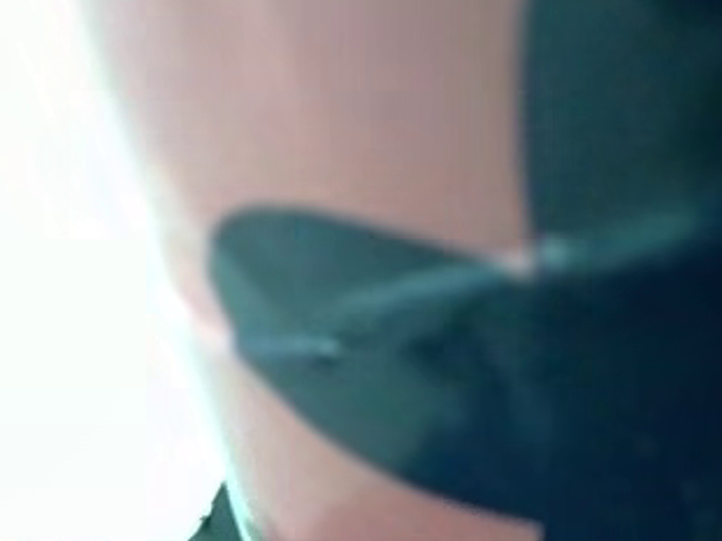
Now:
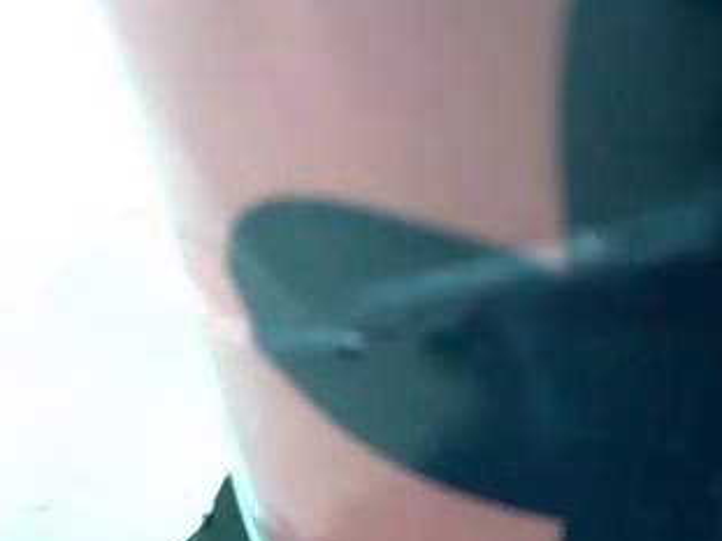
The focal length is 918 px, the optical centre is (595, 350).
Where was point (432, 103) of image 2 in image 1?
moved
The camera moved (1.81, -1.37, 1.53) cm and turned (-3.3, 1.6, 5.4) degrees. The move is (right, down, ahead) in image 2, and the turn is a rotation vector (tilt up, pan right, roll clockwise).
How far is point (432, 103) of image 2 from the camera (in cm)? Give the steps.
Same point in image 1: it moved, so can't triangulate
Depth by eye: about 4.4 cm
